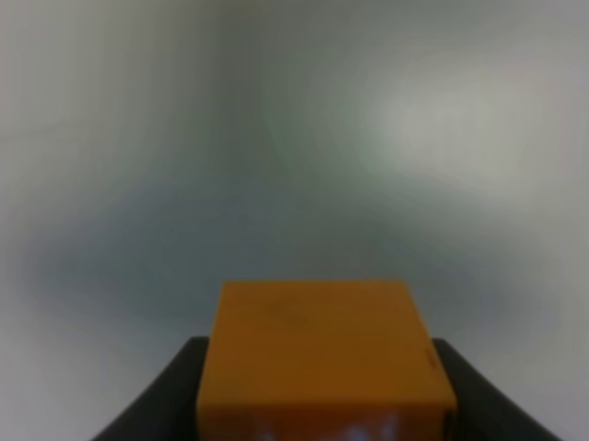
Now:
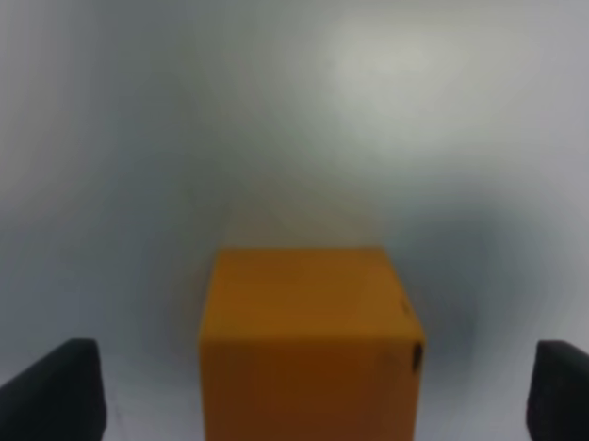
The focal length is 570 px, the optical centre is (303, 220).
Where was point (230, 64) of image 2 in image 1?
[314, 91]
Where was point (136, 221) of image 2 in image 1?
[228, 219]
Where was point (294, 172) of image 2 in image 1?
[362, 182]
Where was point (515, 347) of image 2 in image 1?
[557, 350]
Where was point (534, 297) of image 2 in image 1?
[575, 303]
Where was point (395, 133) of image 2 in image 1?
[450, 151]
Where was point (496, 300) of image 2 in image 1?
[539, 304]
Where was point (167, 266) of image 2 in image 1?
[251, 259]
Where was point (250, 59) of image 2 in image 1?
[331, 88]
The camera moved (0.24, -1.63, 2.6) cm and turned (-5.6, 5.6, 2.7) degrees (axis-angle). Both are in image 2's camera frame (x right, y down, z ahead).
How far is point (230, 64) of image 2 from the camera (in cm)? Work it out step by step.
Same point in image 1: (314, 91)
Lens distortion: small
Without the rotation = (314, 91) rotated by (5.6, -5.6, -2.7) degrees = (250, 31)
Shift in y = 31 - 64 = -33 px
Pixels from centre = 31 - 220 = -189 px
Depth = (focal length × move down - pixels from centre × move ahead) / shift = (570 × (-1.63) - (-189) × 2.6) / (-33) = (-929.1 - (-491.4)) / (-33) = -437.7 / (-33) = 13.3 cm
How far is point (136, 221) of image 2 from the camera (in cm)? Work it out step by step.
Same point in image 1: (228, 219)
Lens distortion: small
Without the rotation = (228, 219) rotated by (5.6, -5.6, -2.7) degrees = (169, 168)
Shift in y = 168 - 221 = -53 px
Pixels from centre = 168 - 220 = -52 px
Depth = (focal length × move down - pixels from centre × move ahead) / shift = (570 × (-1.63) - (-52) × 2.6) / (-53) = (-929.1 - (-135.2)) / (-53) = -793.9 / (-53) = 15.0 cm
